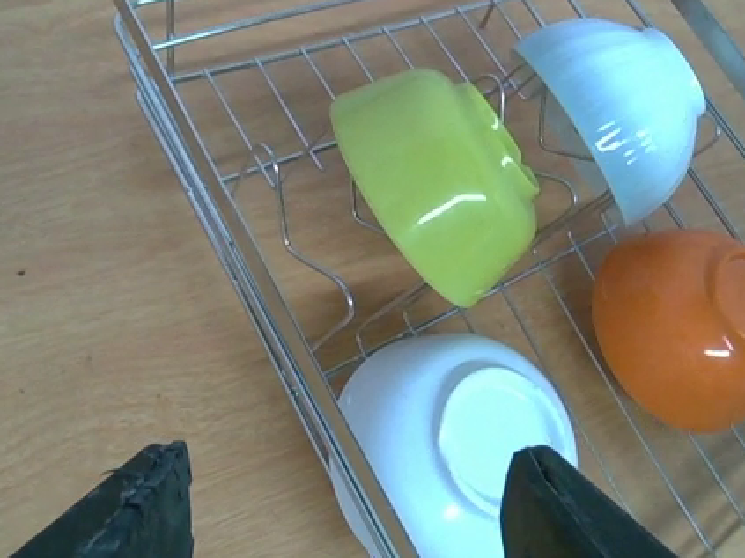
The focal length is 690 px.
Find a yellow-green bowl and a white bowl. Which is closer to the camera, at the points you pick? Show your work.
Yellow-green bowl: at (432, 157), depth ≈ 27.0 cm
White bowl: at (624, 85), depth ≈ 32.4 cm
Compare the depths: 27.0 < 32.4
Closer to the camera: yellow-green bowl
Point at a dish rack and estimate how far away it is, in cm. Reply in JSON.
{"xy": [416, 2], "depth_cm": 47.3}
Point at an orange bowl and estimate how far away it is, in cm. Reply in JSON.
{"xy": [694, 314], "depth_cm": 34.0}
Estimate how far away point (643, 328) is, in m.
0.352
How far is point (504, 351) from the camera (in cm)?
30.4
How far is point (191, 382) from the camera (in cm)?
32.4
